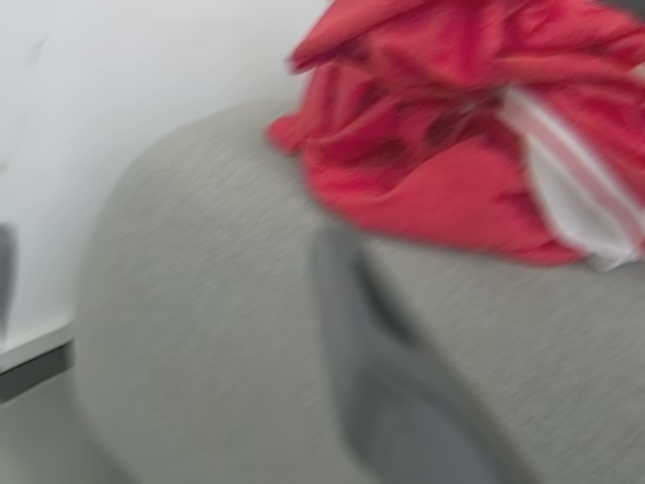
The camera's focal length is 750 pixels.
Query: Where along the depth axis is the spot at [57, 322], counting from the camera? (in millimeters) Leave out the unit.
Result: 685
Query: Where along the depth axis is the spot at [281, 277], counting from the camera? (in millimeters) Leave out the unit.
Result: 424
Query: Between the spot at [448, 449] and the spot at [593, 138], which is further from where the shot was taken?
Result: spot at [593, 138]
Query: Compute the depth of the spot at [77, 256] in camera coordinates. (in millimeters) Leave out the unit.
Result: 672
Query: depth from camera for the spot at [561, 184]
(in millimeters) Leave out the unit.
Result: 408
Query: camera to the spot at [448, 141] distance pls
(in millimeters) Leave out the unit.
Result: 443
